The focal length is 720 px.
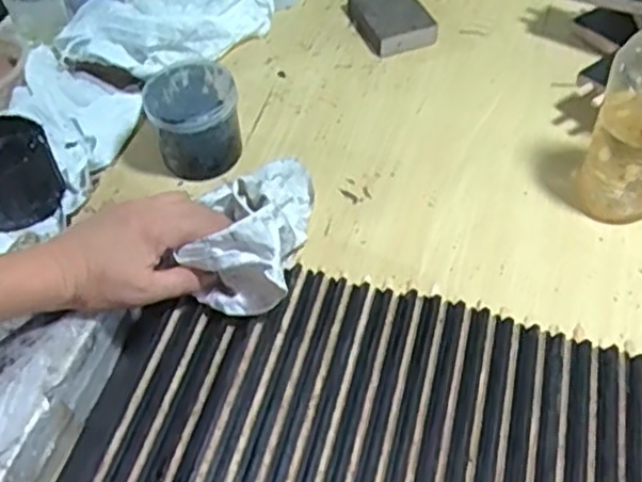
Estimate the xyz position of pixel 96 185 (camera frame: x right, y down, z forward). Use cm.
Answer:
(-21.7, -5.4, 69.8)

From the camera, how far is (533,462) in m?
0.450

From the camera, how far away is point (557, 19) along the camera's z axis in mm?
826

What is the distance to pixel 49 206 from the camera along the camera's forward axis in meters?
0.675

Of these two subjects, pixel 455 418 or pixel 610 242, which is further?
pixel 610 242

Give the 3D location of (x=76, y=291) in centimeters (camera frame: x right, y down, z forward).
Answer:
(-16.6, 3.4, 48.9)

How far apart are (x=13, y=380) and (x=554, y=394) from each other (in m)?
0.361

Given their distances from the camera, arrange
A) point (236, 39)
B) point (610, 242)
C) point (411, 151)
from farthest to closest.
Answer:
1. point (236, 39)
2. point (411, 151)
3. point (610, 242)

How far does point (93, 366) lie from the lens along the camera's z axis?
0.516 metres

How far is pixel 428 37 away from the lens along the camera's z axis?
0.806m

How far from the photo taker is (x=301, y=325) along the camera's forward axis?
52.3 centimetres

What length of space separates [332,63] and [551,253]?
333 millimetres

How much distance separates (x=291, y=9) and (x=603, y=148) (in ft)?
1.355

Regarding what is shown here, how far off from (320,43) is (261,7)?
77 millimetres

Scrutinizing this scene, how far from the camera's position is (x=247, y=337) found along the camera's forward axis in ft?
1.697

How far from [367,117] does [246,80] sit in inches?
5.62

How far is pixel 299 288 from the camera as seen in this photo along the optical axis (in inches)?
21.41

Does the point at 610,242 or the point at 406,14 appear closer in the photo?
the point at 610,242

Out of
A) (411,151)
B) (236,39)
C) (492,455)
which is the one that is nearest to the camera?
(492,455)

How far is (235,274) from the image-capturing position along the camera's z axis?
510 millimetres

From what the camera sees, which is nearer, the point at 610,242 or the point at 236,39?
the point at 610,242

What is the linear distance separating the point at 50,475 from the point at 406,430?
9.51 inches

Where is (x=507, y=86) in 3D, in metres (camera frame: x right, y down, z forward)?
(0.195, -0.161, 0.756)
